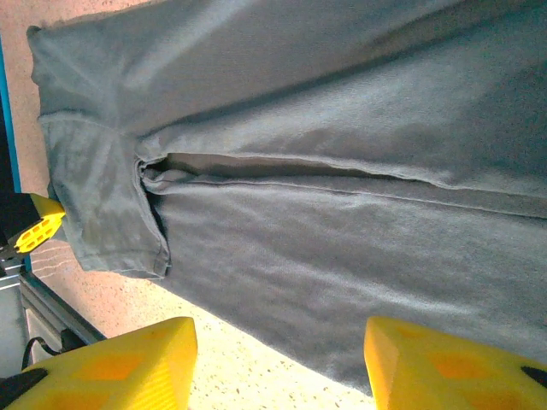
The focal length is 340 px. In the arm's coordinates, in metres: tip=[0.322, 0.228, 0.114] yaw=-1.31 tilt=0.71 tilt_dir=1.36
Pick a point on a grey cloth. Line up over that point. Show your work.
Grey cloth: pixel (308, 187)
Spot straight below the gripper: (399, 249)
Offset right in the picture ≈ -0.054 m
Offset up in the picture ≈ 0.029 m
Picture right, in the arm's axes = (cos(yaw), sin(yaw)) = (cos(-1.31), sin(-1.31)) = (0.258, -0.966)
Picture up, in the arm's axes = (-sin(yaw), cos(yaw)) = (0.966, 0.258)
Move = offset right × picture right + offset up × picture up = -0.054 × (0.258, -0.966) + 0.029 × (0.966, 0.258) = (0.014, 0.060) m
Target = tip + move = (0.322, 0.228) + (0.014, 0.060) = (0.336, 0.288) m
Length of the move = √(0.014² + 0.060²) = 0.062 m
Lined up already (within 0.02 m)? 0.062 ≥ 0.02, so no
